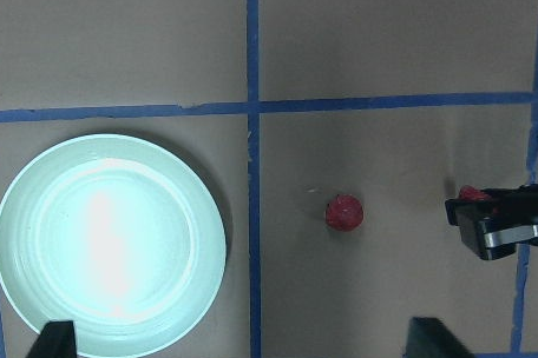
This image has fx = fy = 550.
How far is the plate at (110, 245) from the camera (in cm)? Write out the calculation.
Actual span ≈ 19.7 cm
Edges: (7, 189), (212, 301)
Apparent span = √((212 − 7)² + (301 − 189)²) = 234 px
Depth = focal length × actual span / apparent span = 550 × 19.7 / 234 = 46.3 cm
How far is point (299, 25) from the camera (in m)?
0.451
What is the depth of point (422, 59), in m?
0.456
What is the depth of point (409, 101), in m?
0.463
